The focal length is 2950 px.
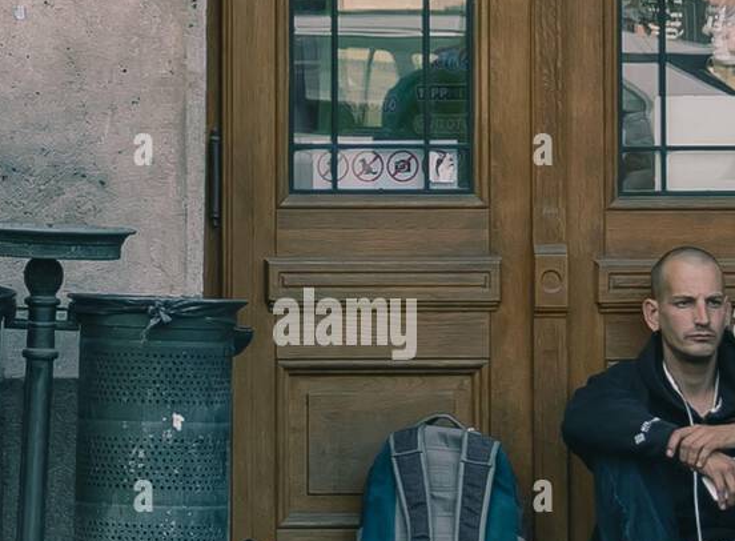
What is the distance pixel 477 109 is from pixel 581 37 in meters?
0.39

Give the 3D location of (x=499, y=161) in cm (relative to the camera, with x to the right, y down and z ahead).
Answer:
(40, -33, 890)

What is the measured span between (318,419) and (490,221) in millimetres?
788

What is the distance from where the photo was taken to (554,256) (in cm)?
887

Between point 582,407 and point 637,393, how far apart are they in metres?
0.17

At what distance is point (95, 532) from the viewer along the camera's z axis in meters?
7.75

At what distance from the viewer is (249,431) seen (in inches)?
345

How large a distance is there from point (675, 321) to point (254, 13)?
155 centimetres

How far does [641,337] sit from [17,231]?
2211 millimetres

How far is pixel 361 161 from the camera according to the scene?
889cm

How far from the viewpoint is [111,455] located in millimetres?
7736

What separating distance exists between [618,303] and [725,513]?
747mm

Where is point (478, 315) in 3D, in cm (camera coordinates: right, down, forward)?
(33, 13, 886)

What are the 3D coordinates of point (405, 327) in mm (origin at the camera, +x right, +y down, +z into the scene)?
(114, 169, 8822)

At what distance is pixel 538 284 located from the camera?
8877 millimetres

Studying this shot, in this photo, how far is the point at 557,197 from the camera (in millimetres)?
8919

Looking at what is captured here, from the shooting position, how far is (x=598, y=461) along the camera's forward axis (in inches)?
339

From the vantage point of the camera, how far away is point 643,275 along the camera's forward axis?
8904 millimetres
